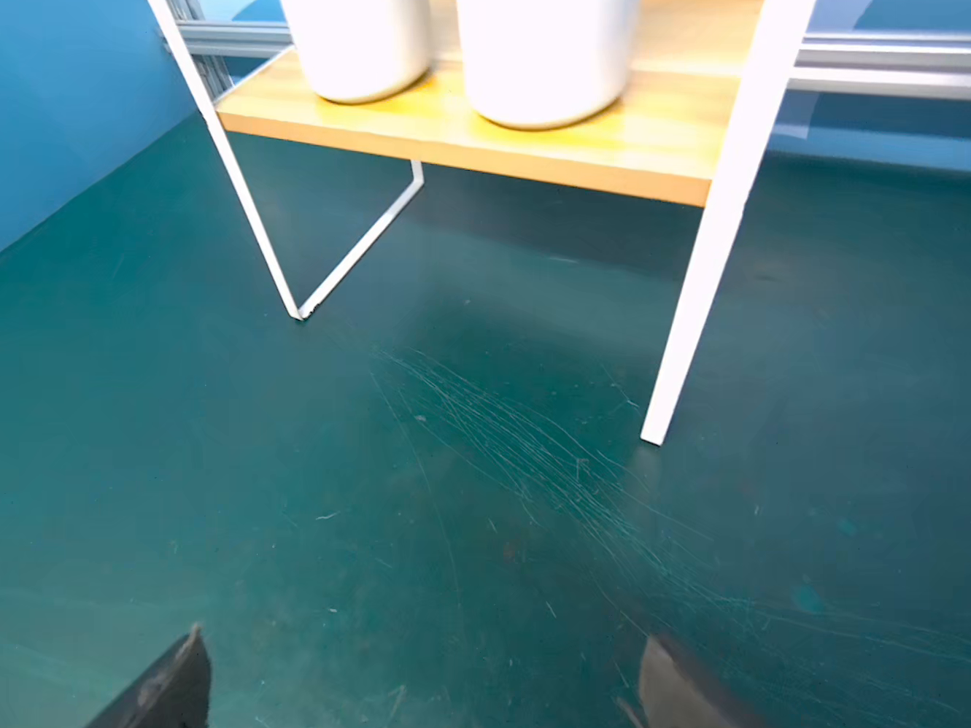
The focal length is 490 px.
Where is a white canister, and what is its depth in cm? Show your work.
Position in the image: (360, 22)
Edge pixels: (292, 40), (430, 40)
Size in the image = 430 - 292 = 138 px
Physical size ≈ 7.2 cm
Depth = focal length · physical size / size in the image = 490 · 7.2 / 138 = 25.6 cm
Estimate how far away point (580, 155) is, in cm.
21.3
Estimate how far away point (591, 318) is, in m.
0.38
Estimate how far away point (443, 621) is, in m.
0.26
